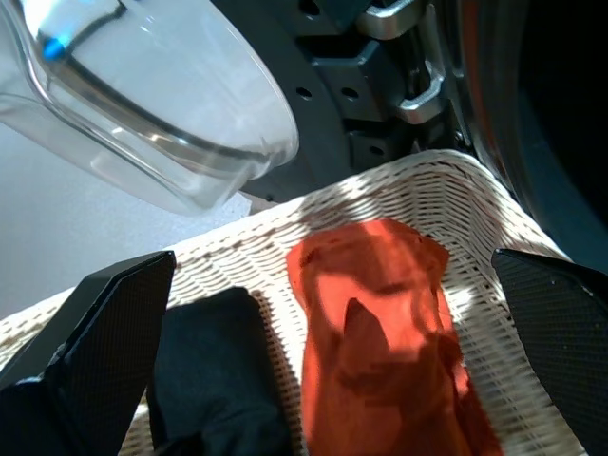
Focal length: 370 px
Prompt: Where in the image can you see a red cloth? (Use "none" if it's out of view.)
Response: (380, 352)

